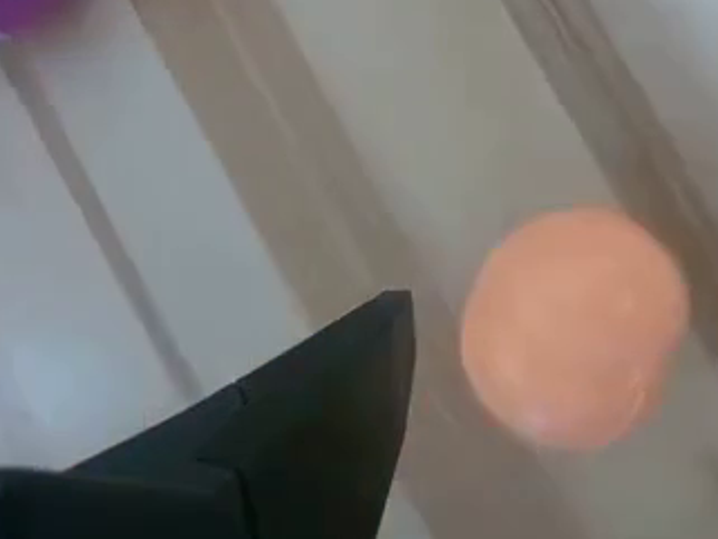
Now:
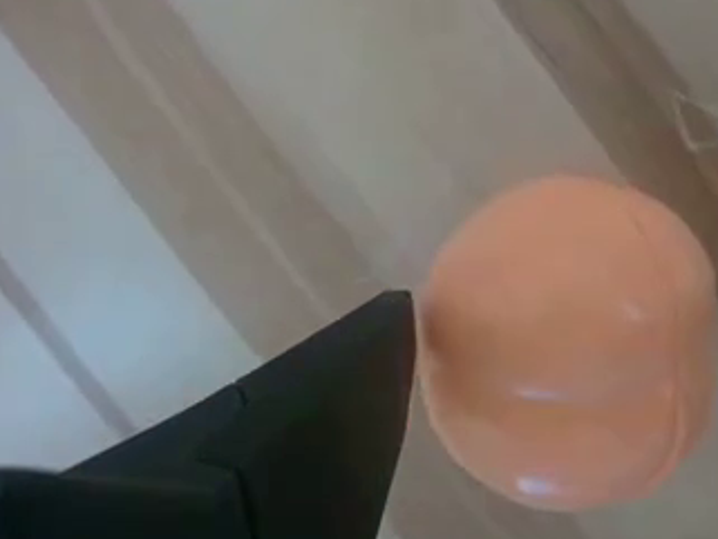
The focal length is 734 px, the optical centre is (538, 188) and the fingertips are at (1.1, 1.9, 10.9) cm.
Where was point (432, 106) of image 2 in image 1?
[495, 155]
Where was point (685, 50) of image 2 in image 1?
[687, 139]
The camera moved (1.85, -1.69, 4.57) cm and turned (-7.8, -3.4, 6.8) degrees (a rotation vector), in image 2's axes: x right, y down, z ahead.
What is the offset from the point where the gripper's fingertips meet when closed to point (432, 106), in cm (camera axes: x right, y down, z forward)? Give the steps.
Match in image 1: (495, 155)
Lens distortion: small
Corrected for the turn = (495, 155) rotated by (7.8, 3.4, -6.8) degrees = (529, 57)
Shift in x = 529 - 432 = 97 px
Pixels from centre = 529 - 538 = -9 px
Depth = (focal length · move right - pixels from centre · move ahead) / shift = (734 · 1.85 - (-9) · 4.57) / 97 = (1357.9 - (-41.13)) / 97 = 1399.03 / 97 = 14.4 cm
Right of the camera = (x - centre x) · depth / focal length = (432 - 538) · 14.4 / 734 = -2.1 cm
Down from the camera = (y - centre y) · depth / focal length = (106 - 188) · 14.4 / 734 = -1.6 cm
From the fingertips = (right, down, depth) - fingertips = (-2.1, -1.6, 14.4) - (1.1, 1.9, 10.9) = (-3.2, -3.5, 3.5) cm
Would the fingertips close on that exact spot? no
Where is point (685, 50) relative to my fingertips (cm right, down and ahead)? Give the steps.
Match in image 1: (687, 139)
Lens distortion: small
Corrected for the turn = (687, 139) rotated by (7.8, 3.4, -6.8) degrees = (723, 15)
Shift in x = 723 - 685 = 38 px
Pixels from centre = 723 - 538 = 185 px
Depth = (focal length · move right - pixels from centre · move ahead) / shift = (734 · 1.85 - 185 · 4.57) / 38 = (1357.9 - 845.45) / 38 = 512.45 / 38 = 13.5 cm
Right of the camera = (x - centre x) · depth / focal length = (685 - 538) · 13.5 / 734 = 2.7 cm
Down from the camera = (y - centre y) · depth / focal length = (50 - 188) · 13.5 / 734 = -2.5 cm
From the fingertips = (right, down, depth) - fingertips = (2.7, -2.5, 13.5) - (1.1, 1.9, 10.9) = (1.6, -4.4, 2.6) cm
Would the fingertips close on that exact spot? no
